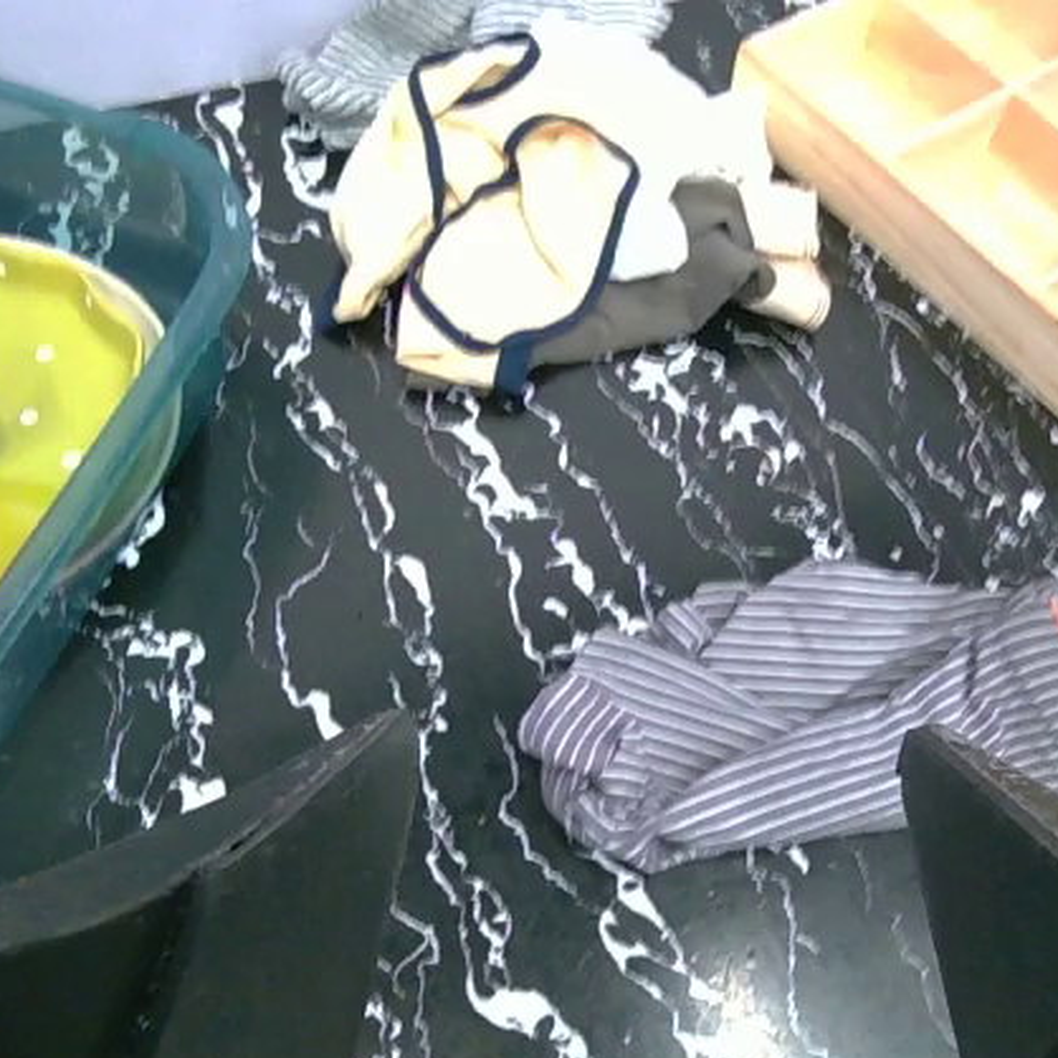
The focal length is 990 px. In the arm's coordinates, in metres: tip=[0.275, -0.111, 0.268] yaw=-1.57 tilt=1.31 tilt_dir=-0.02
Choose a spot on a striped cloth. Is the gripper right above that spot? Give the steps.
Striped cloth: pixel (730, 727)
Spot straight below the gripper: (582, 953)
Error right in the picture ≈ 0.058 m
Error up in the picture ≈ 0.093 m
Picture right, in the arm's axes = (cos(yaw), sin(yaw)) = (cos(-1.57), sin(-1.57)) = (0.001, -1.000)
Picture up, in the arm's axes = (-sin(yaw), cos(yaw)) = (1.000, 0.001)
Move = error right * picture right + error up * picture up = 0.058 * (0.001, -1.000) + 0.093 * (1.000, 0.001) = (0.093, -0.058) m
New position = tip + move = (0.275, -0.111) + (0.093, -0.058) = (0.368, -0.169) m
Length of the move = sqrt(0.093^2 + (-0.058)^2) = 0.110 m
Lined up (within 0.02 m)? 0.110 >= 0.02, so no
